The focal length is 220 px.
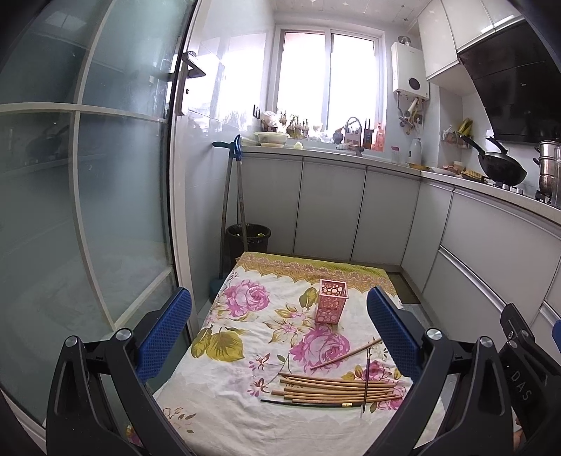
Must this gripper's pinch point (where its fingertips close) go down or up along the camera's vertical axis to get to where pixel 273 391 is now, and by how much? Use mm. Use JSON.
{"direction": "down", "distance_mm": 286}

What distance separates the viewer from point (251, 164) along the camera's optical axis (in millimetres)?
1320

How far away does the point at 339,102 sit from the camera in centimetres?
172.3

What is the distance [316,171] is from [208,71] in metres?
0.85

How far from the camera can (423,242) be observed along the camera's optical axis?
3.705ft

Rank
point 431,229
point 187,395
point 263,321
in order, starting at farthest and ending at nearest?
point 431,229 → point 263,321 → point 187,395

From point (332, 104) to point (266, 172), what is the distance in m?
1.07

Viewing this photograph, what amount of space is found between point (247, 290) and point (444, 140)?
5.808ft

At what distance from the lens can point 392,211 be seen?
1.30 m

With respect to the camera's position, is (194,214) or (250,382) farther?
(194,214)

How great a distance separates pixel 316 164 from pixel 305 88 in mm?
1044

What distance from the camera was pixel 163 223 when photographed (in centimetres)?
47.3

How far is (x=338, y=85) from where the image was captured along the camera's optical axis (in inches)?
65.68

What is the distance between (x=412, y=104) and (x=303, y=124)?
1.04 metres

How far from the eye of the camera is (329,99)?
1725mm

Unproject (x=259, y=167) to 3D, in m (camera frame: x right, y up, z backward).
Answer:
(-0.133, 0.386, -1.322)

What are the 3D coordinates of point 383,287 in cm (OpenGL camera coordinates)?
(38.2, -21.6, -72.2)

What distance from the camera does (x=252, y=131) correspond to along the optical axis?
4.966 feet

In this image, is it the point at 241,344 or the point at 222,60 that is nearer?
the point at 241,344

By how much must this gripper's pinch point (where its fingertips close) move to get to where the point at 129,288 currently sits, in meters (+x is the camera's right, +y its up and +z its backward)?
(-0.303, -0.083, -0.214)

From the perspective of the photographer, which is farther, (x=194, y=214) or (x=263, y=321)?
(x=194, y=214)

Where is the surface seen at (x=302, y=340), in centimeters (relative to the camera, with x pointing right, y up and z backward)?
(5.5, -27.9, -49.3)

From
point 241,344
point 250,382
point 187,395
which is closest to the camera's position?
point 187,395

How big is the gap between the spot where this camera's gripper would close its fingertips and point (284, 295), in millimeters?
557

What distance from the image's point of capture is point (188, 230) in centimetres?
80.9

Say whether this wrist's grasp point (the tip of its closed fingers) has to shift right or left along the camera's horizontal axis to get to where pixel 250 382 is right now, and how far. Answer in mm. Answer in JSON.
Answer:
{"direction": "left", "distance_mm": 62}

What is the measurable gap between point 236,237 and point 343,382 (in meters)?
0.91
